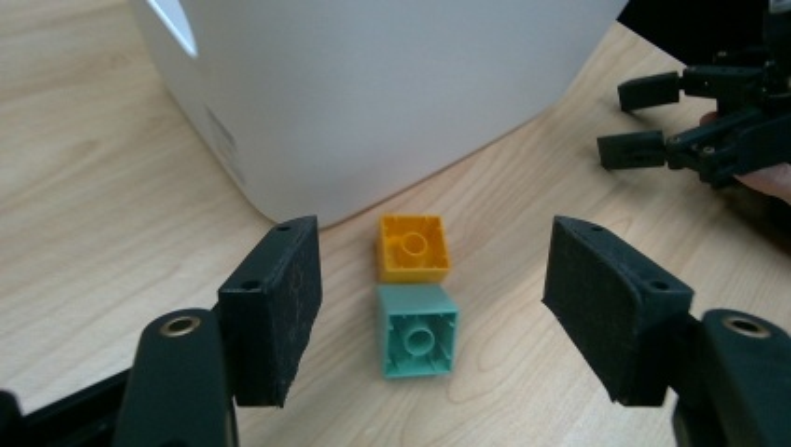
Q: Teleop here, how wide is the teal block so I can set the jaws?
A: About 3.3 cm, judging by the image.
Q: what is distance of the teal block to the camera
A: It's about 16.9 cm away.
